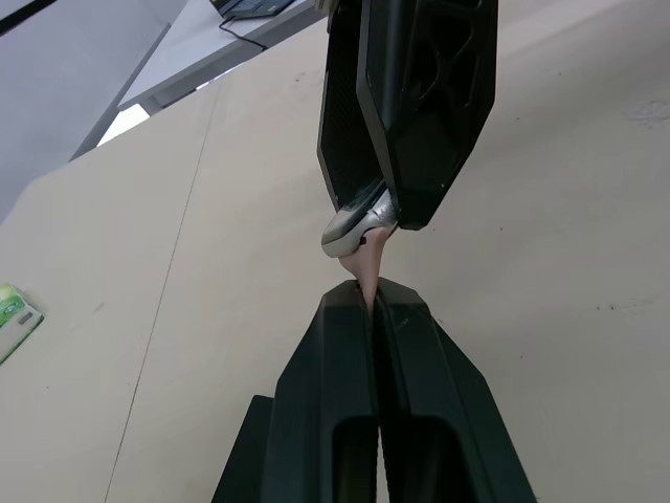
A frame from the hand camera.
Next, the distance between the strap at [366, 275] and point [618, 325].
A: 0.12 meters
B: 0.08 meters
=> A
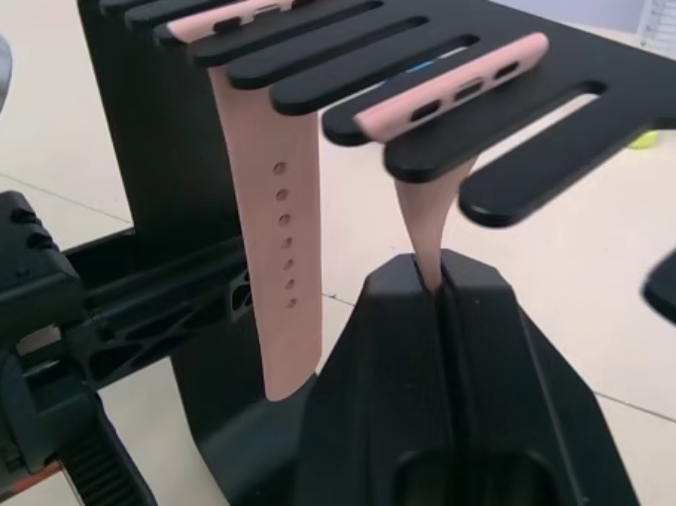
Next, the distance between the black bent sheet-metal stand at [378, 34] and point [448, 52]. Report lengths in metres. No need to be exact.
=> 0.01 meters
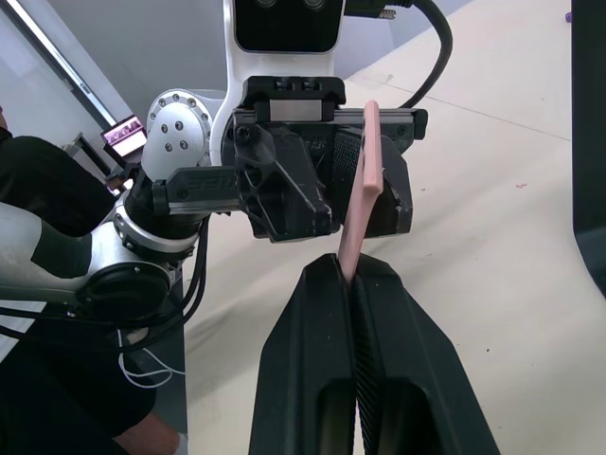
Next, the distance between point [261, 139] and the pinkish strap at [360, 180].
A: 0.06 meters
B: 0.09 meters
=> A
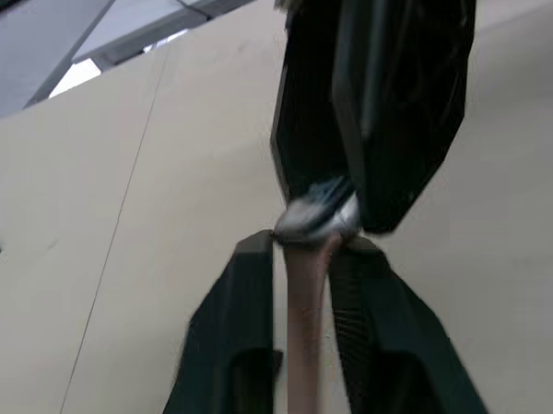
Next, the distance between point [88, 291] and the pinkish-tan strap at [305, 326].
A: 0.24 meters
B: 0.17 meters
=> A
